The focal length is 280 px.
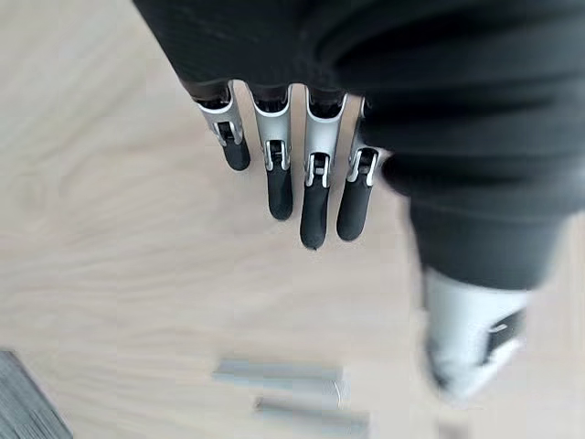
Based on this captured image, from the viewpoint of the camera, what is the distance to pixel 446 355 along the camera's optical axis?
3.01 inches

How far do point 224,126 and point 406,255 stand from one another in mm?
133

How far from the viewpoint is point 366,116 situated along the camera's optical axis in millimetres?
61

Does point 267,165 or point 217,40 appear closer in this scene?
point 217,40

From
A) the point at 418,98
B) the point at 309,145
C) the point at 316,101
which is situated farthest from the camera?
the point at 309,145

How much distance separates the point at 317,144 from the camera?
14.6cm

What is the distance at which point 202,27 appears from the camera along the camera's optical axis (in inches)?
2.52

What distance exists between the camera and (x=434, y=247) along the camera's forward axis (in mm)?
63

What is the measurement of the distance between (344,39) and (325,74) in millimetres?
15

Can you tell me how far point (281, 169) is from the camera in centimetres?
16.7

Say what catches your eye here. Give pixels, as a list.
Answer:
- handles [279,372]

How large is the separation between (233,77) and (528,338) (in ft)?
0.67

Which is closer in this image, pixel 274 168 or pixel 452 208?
pixel 452 208

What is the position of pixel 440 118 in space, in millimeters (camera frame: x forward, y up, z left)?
(47, 19, -23)

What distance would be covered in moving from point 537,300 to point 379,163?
0.397 feet

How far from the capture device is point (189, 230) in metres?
0.26

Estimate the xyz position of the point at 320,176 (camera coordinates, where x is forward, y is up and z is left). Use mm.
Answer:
(173, 35, -13)

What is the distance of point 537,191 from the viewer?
0.155 ft
